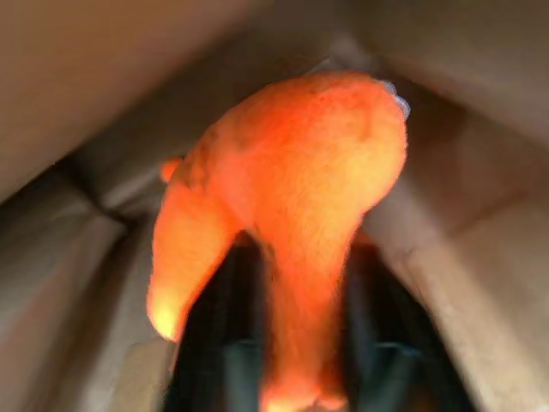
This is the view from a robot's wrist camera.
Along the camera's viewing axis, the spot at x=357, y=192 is 7.9cm out.
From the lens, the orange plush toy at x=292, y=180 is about 7.8cm away.
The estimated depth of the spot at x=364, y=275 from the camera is 7.2cm.
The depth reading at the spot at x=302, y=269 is 7.6cm.
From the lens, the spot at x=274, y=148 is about 8.1cm away.
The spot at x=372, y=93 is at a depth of 8.4cm.
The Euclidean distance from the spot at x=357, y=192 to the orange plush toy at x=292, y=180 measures 1.6cm.
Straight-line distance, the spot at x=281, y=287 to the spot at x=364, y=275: 1.9cm.
